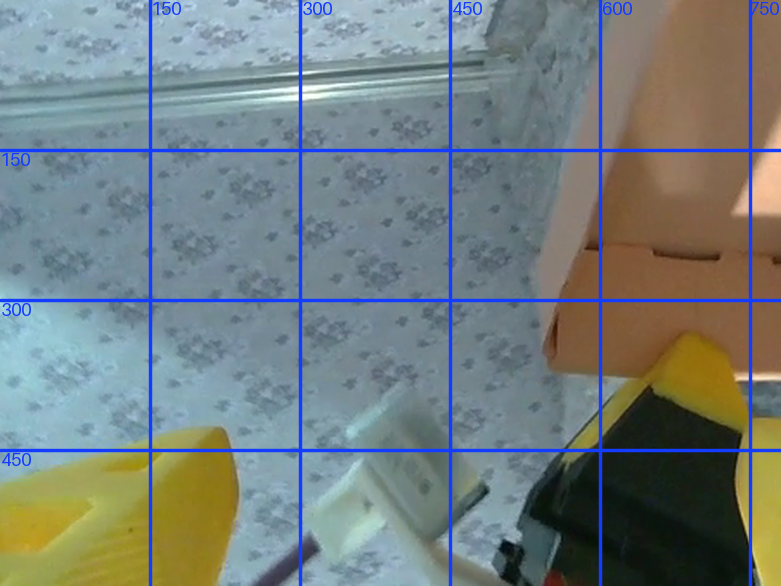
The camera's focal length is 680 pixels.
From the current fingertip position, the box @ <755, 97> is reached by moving 0.078m to the right, 0.017m up and 0.116m forward.
